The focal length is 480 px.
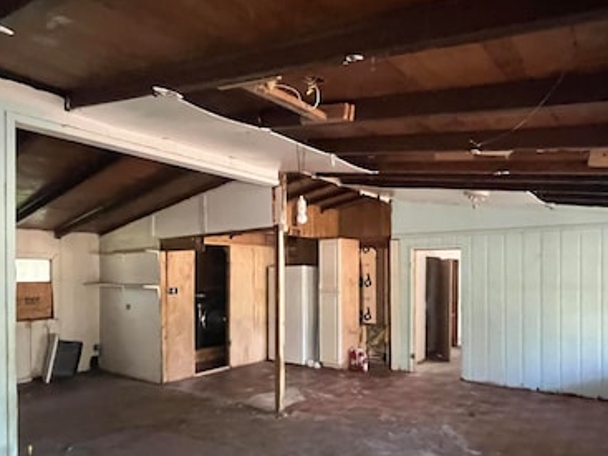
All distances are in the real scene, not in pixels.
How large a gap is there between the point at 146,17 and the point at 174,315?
17.8ft

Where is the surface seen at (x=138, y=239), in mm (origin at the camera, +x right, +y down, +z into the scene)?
(-2451, 196, 7107)

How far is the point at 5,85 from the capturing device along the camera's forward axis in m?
2.80

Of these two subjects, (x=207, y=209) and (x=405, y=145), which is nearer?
(x=405, y=145)

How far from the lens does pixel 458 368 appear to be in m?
7.28

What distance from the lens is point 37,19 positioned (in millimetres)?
2030

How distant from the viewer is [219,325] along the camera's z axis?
772cm

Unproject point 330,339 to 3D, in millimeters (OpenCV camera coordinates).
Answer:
(419, 1799, 7593)

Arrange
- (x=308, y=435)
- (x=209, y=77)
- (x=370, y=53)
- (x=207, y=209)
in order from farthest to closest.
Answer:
(x=207, y=209)
(x=308, y=435)
(x=209, y=77)
(x=370, y=53)

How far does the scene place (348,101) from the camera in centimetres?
272

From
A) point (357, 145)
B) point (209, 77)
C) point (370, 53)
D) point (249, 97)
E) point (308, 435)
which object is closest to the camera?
point (370, 53)

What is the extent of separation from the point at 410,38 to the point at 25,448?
4.50m

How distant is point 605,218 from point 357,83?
4.54m

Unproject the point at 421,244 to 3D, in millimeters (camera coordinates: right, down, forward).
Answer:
(1731, 272, 7157)

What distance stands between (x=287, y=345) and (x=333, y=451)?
13.3 ft

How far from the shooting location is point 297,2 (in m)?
1.75

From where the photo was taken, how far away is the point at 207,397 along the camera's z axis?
19.1 feet

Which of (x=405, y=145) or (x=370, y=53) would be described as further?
(x=405, y=145)

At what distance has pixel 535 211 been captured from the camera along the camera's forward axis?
6166 millimetres

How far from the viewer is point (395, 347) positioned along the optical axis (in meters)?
7.29

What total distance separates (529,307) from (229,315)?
436 centimetres

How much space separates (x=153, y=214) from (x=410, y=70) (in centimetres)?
536

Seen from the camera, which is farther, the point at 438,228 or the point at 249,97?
the point at 438,228
